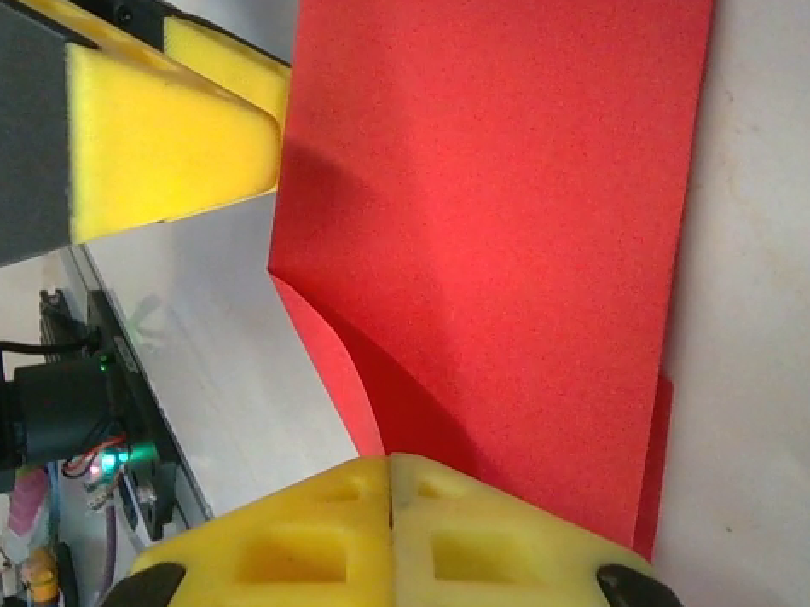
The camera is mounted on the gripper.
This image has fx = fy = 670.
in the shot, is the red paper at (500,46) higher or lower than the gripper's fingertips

In the shot, the red paper at (500,46) appears higher than the gripper's fingertips.

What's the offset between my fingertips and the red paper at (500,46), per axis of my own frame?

The red paper at (500,46) is 2.1 cm to the right, 4.9 cm up and 6.7 cm forward.

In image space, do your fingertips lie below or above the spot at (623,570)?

In the image, the fingertips are above the spot at (623,570).

